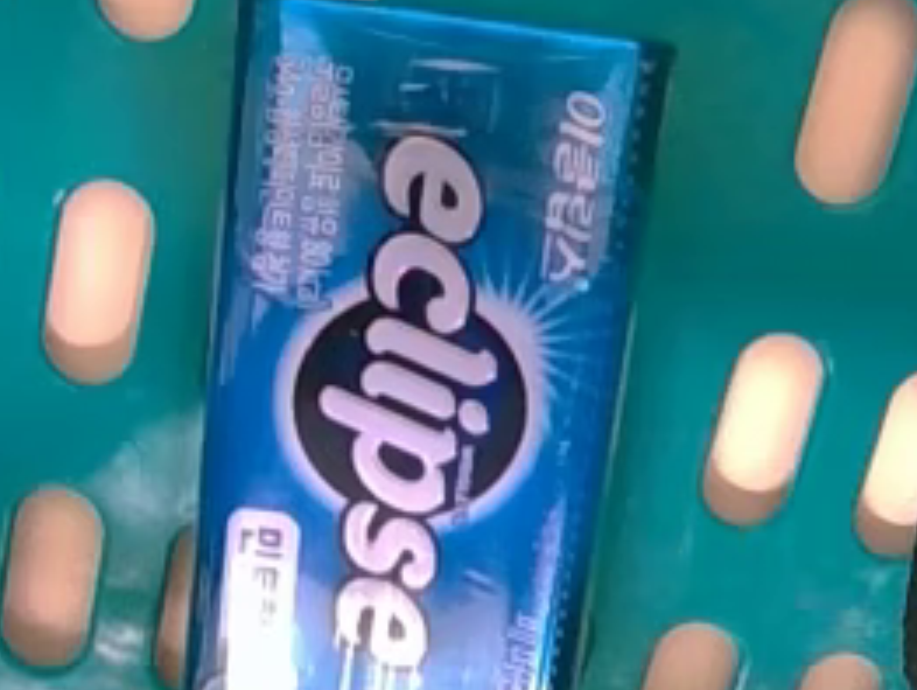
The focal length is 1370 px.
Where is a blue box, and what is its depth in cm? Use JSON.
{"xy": [439, 173], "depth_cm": 12.6}
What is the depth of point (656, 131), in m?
0.128
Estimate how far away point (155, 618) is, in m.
0.158
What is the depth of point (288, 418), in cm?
13.2
